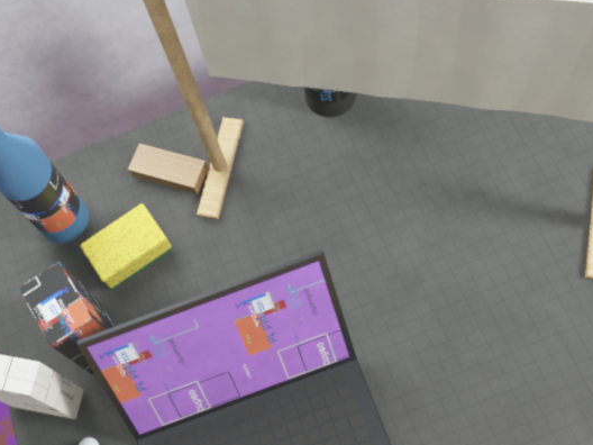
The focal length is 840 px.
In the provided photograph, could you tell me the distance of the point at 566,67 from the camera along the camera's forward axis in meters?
0.813

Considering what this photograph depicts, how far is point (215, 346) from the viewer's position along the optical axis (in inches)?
39.82

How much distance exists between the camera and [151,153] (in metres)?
1.221

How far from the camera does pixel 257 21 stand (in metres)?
0.842

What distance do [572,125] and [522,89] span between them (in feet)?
1.231

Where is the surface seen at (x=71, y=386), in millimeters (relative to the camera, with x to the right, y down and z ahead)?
(-294, 213, 1072)

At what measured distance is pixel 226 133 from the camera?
4.056ft

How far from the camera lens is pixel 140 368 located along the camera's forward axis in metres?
1.001

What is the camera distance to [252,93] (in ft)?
4.174

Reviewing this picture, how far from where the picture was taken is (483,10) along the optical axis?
761mm

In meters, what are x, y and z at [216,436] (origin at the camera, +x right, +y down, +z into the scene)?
(-0.103, 0.274, 1.063)

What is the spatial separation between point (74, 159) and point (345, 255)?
441 mm

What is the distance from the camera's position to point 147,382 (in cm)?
101.7

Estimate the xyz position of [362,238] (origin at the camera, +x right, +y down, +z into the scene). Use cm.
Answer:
(9.0, 2.3, 116.3)
